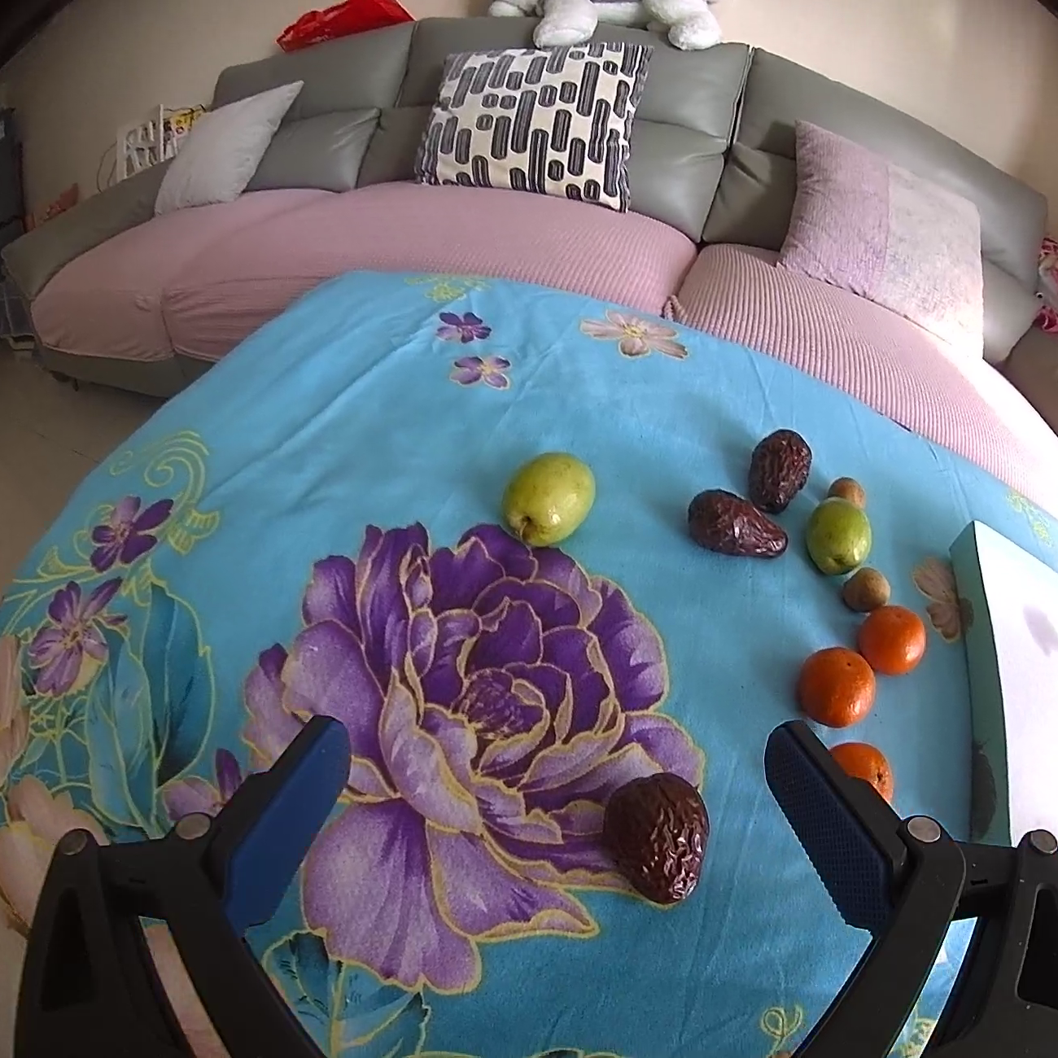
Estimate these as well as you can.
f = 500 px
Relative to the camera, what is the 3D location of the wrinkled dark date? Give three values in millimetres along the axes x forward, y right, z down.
(137, 31, 81)
